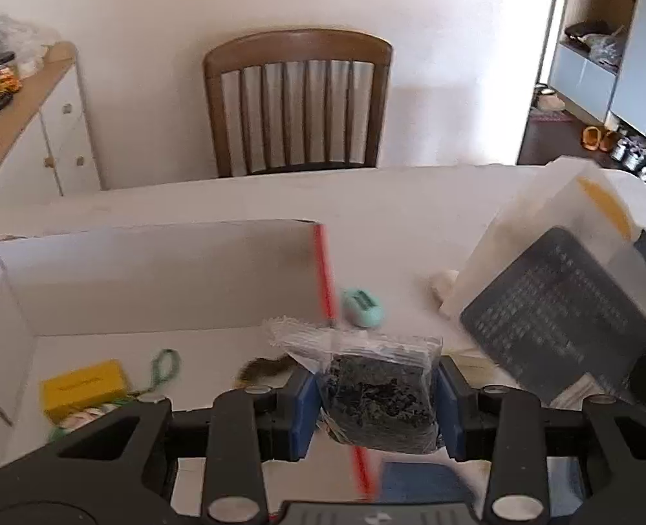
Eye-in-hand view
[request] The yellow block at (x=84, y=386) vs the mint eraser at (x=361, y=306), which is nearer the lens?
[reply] It's the yellow block.
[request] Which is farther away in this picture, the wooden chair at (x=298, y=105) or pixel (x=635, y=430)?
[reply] The wooden chair at (x=298, y=105) is more distant.
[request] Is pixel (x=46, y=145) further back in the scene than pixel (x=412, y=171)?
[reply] yes
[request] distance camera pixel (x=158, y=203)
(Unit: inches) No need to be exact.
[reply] Close to 22 inches.
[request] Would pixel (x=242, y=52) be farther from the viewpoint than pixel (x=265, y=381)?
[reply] yes
